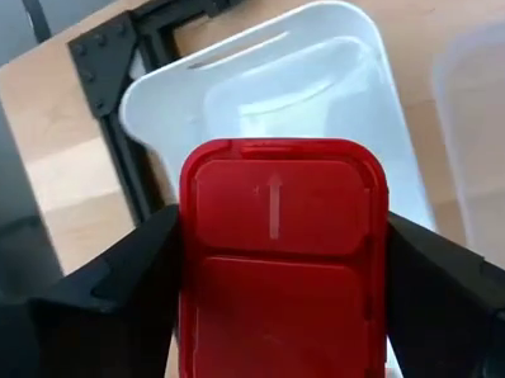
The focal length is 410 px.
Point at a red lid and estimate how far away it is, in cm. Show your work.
Position in the image: (286, 198)
Endpoints: (185, 258), (383, 258)
Size in the image = 383 - 185 = 198 px
Actual size ≈ 4.4 cm
Distance = focal length · actual size / size in the image = 410 · 4.4 / 198 = 9.1 cm
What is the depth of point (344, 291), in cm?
8.8
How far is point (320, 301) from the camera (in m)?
0.089
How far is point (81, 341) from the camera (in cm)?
4.9
